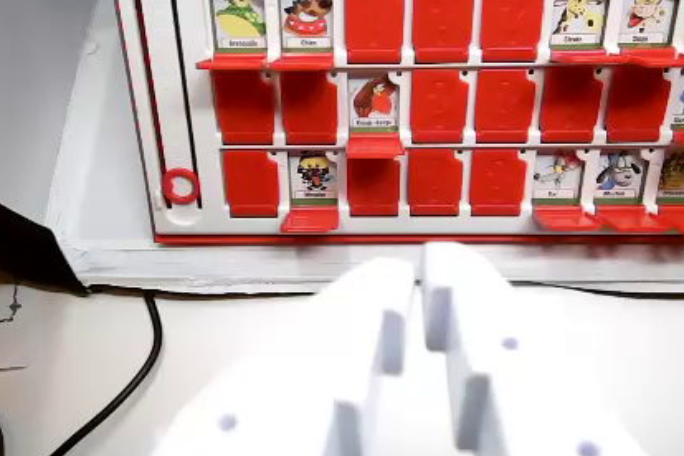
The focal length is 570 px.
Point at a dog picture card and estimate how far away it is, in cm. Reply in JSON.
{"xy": [648, 10], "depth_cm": 26.2}
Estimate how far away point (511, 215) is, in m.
0.300
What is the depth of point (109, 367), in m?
0.302
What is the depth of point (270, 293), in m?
0.316
